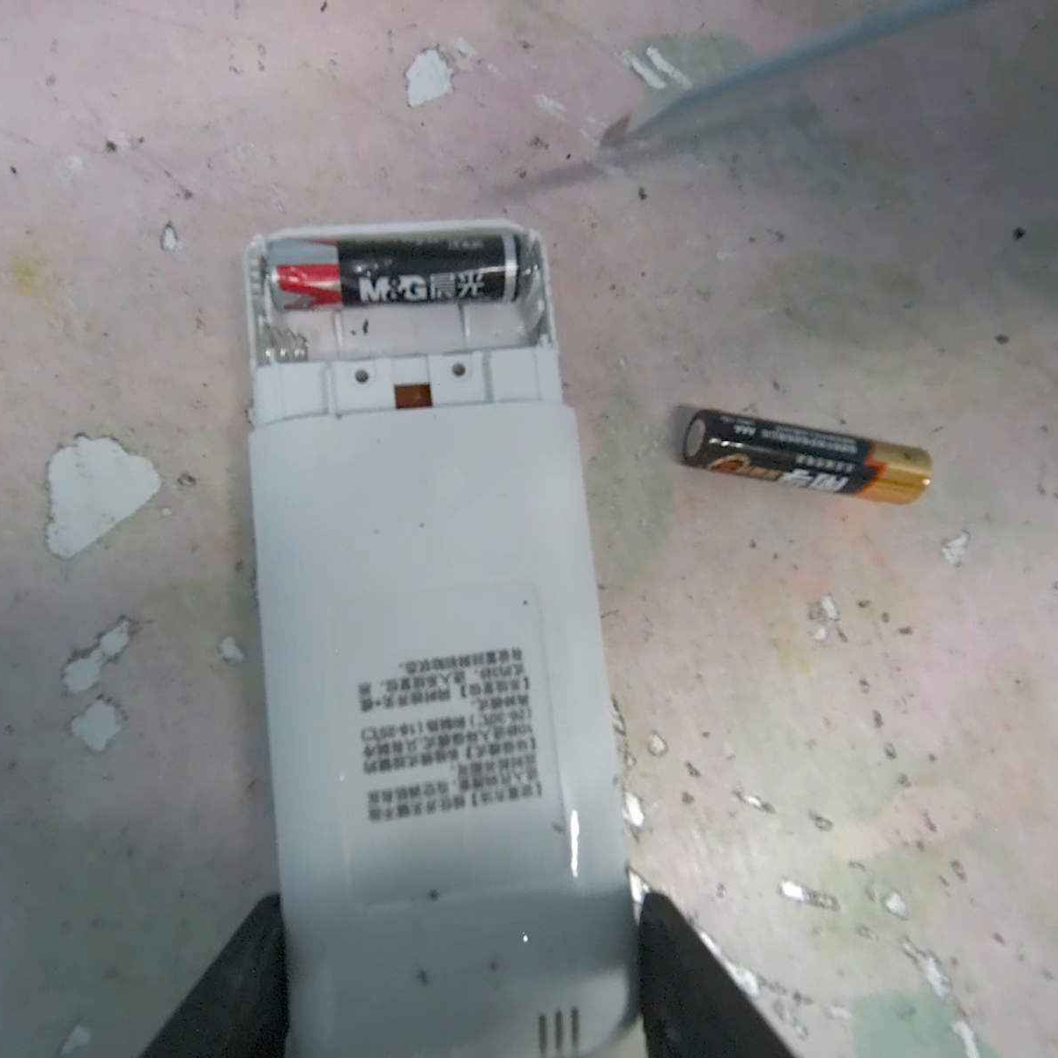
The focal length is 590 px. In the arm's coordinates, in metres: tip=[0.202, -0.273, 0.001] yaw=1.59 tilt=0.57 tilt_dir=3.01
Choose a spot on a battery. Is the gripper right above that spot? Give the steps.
Battery: at (820, 460)
Where the gripper would land: (454, 922)
Gap right in the picture: about 0.062 m
Gap up in the picture: about 0.070 m
Picture right, in the arm's axes = (cos(yaw), sin(yaw)) = (cos(1.59), sin(1.59)) = (-0.019, 1.000)
Picture up, in the arm's axes = (-sin(yaw), cos(yaw)) = (-1.000, -0.019)
Move = gap right * picture right + gap up * picture up = 0.062 * (-0.019, 1.000) + 0.070 * (-1.000, -0.019) = (-0.071, 0.061) m
Goal = tip + move = (0.202, -0.273) + (-0.071, 0.061) = (0.131, -0.212) m
Distance to move = sqrt((-0.071)^2 + 0.061^2) = 0.094 m
Lined up (within 0.02 m)? 0.094 >= 0.02, so no
